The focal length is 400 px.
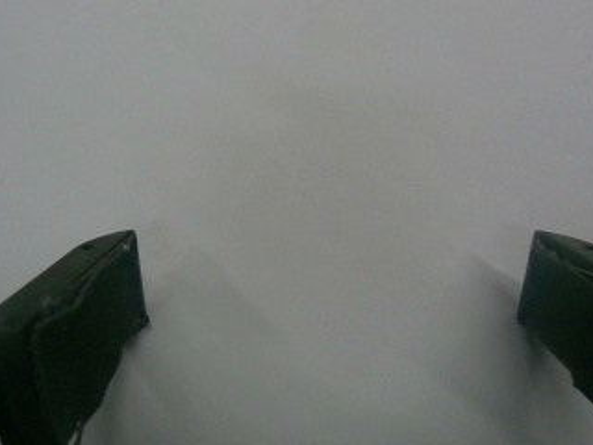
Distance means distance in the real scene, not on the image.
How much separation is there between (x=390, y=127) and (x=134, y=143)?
0.08m

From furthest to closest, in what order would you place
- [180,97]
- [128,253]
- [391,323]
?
[180,97]
[391,323]
[128,253]

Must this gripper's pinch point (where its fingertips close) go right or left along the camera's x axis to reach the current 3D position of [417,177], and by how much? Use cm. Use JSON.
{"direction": "right", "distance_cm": 2.8}

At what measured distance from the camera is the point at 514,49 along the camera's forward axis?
0.15 meters

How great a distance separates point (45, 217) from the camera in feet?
0.38

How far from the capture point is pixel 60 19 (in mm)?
149

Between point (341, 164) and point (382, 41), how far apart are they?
56 millimetres

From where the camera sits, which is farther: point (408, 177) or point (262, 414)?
point (408, 177)

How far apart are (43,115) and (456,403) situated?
0.15m

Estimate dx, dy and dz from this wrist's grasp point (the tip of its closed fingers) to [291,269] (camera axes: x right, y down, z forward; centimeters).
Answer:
(-1.0, 0.7, -0.2)

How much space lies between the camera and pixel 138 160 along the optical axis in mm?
124

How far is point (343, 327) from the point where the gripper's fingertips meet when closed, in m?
0.02

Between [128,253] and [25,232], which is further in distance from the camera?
[25,232]

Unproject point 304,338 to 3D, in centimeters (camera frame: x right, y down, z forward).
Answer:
(0.2, 3.0, 10.3)

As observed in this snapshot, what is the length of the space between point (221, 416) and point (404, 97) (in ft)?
0.36

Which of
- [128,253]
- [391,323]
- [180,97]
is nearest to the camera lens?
[128,253]

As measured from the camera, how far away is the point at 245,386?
97 millimetres

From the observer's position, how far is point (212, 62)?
0.14m

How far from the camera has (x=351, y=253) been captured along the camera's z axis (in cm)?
11.2

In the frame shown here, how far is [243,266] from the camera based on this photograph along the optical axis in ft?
0.36

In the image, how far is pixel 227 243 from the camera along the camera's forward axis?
11.3 centimetres

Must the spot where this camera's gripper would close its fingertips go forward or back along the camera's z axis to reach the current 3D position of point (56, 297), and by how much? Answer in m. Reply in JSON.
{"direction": "back", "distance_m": 0.054}

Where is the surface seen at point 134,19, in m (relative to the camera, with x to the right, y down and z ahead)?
(-0.060, -0.076, 0.149)

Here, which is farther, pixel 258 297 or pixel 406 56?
pixel 406 56

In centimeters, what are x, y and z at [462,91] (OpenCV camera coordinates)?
(5.7, -4.5, 13.7)

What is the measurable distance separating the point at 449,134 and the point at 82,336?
116mm

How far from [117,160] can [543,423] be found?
5.30 inches
